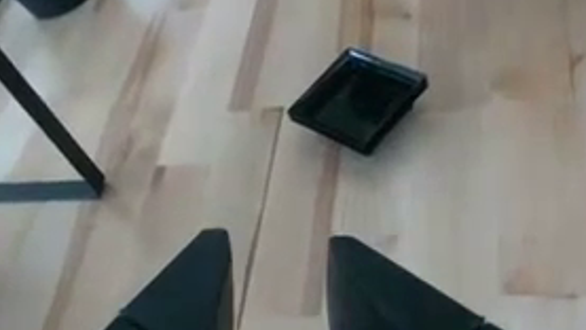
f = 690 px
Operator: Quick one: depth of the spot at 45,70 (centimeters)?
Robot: Depth: 59.1cm.
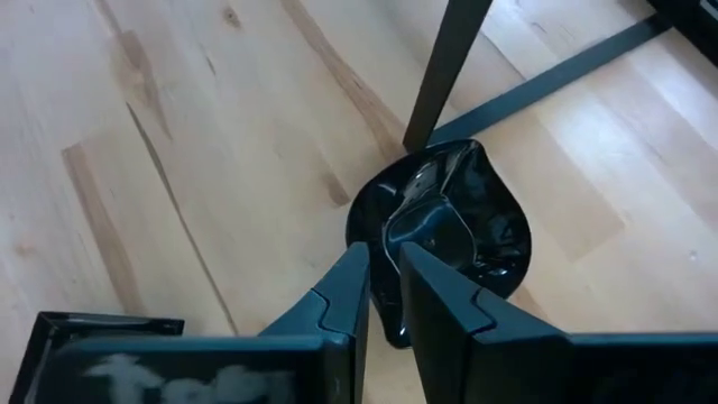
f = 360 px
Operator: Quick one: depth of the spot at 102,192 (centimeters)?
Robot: Depth: 20.3cm.
